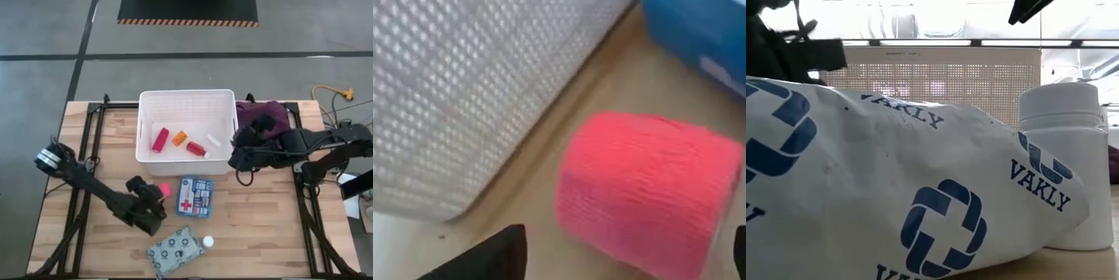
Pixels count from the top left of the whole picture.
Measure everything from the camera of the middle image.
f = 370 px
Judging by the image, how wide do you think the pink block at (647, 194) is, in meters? About 0.051 meters
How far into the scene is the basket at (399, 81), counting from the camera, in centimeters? About 10.7 centimeters
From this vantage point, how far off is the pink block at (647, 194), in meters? About 0.107 meters
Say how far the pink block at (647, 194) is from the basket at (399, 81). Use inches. About 3.1 inches
